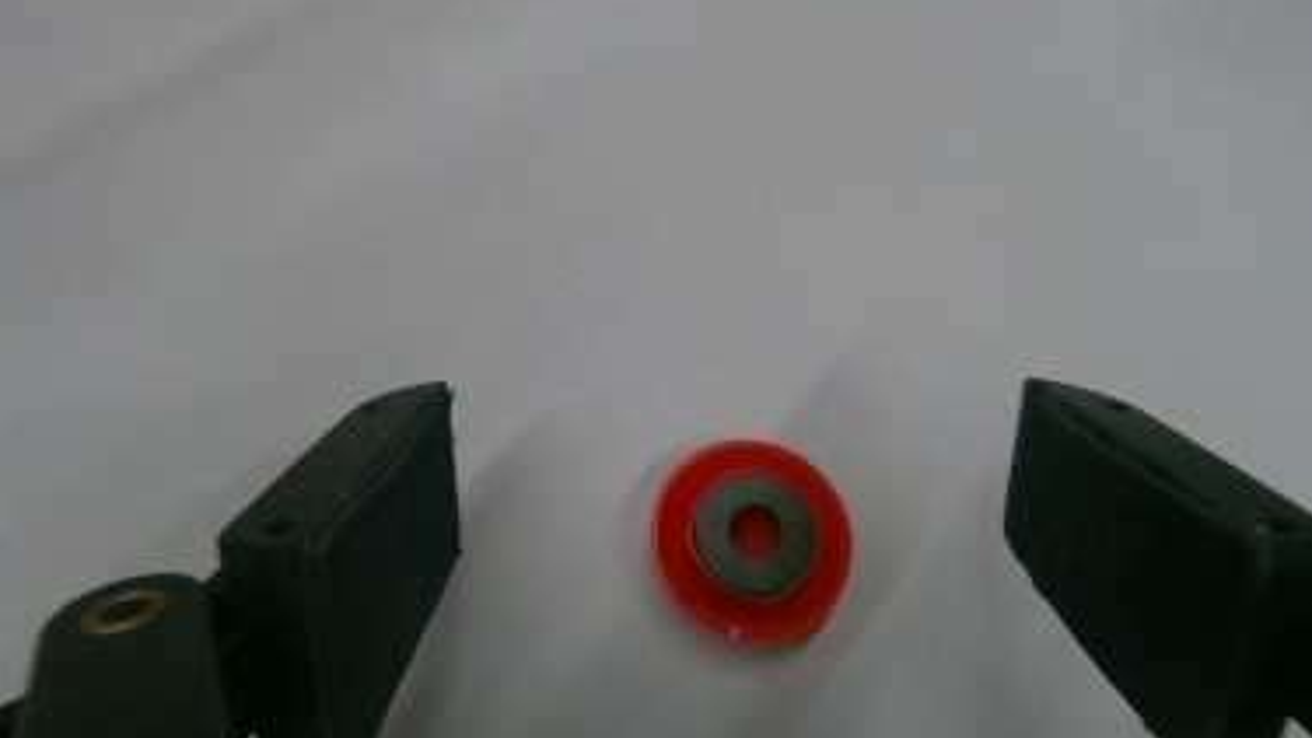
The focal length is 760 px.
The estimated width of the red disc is 2.9 centimeters.
